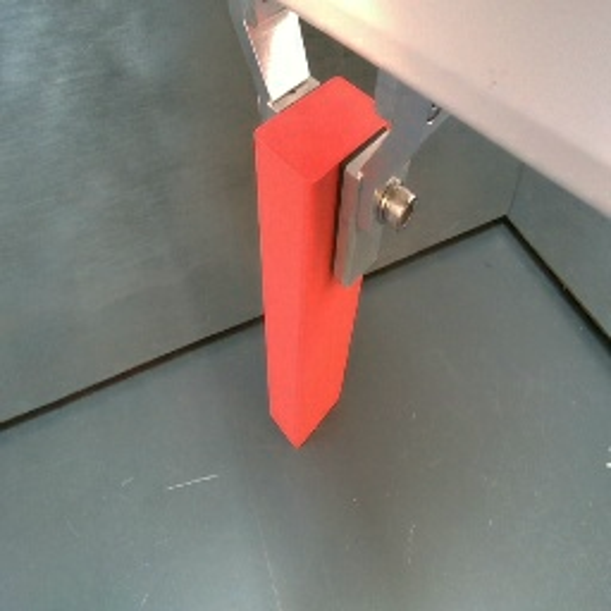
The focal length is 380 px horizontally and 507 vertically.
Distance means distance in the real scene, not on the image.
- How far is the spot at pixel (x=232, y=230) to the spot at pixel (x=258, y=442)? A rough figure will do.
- 4 inches
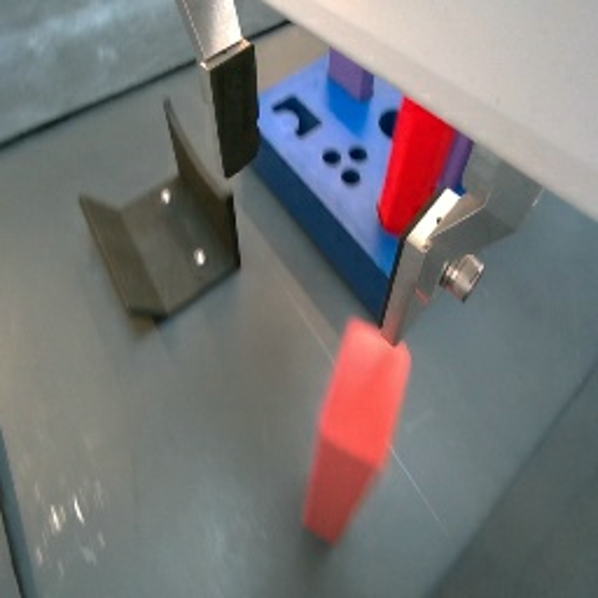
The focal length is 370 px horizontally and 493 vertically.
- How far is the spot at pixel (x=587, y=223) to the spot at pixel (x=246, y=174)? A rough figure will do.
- 15 inches
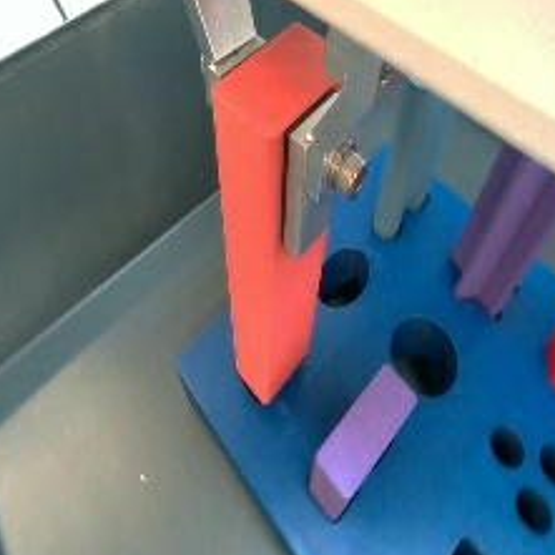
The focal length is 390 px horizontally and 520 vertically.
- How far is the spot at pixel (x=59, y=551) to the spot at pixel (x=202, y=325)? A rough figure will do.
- 6 inches
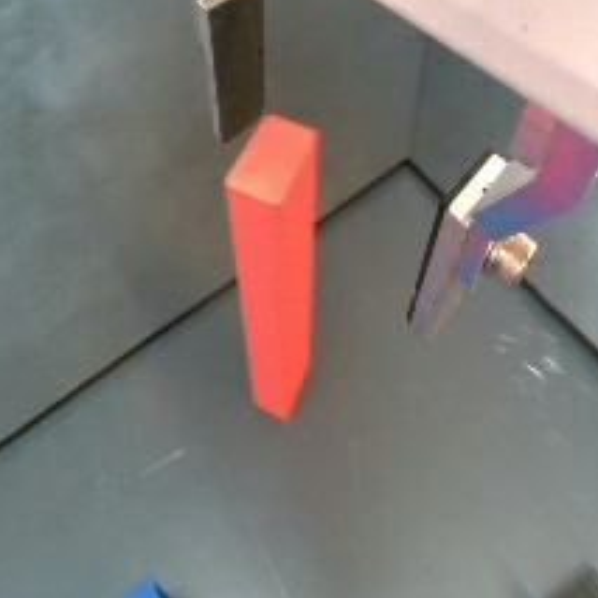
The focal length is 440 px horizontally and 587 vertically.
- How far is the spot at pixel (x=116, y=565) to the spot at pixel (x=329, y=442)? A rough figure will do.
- 6 inches
